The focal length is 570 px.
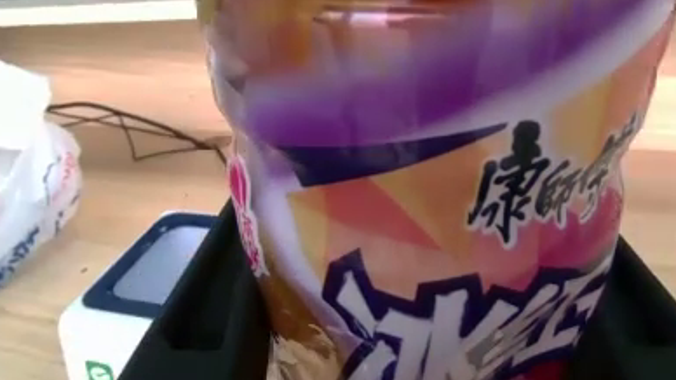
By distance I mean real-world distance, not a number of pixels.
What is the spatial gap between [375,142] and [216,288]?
4.5 centimetres

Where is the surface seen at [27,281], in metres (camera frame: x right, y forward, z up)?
(-0.246, 0.457, -0.073)

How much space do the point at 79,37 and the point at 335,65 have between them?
789mm

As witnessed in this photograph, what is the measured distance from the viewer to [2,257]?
1.457ft

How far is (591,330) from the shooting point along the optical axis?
86 millimetres

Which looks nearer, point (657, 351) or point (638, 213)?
point (657, 351)

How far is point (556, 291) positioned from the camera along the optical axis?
3.03 inches

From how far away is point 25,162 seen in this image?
1.526 feet

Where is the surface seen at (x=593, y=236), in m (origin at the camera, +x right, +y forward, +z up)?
(0.035, 0.075, -0.006)

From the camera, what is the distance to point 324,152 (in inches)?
2.62

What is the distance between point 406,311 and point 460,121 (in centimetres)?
2.7

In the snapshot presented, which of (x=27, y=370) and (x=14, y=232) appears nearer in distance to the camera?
(x=27, y=370)

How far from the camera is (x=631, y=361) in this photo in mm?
76

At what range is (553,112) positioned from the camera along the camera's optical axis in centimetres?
6.3

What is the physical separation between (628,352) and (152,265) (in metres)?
0.291

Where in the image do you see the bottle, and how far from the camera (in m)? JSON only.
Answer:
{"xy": [419, 147], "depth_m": 0.064}

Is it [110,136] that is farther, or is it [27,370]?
[110,136]

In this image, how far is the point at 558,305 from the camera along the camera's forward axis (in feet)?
0.258
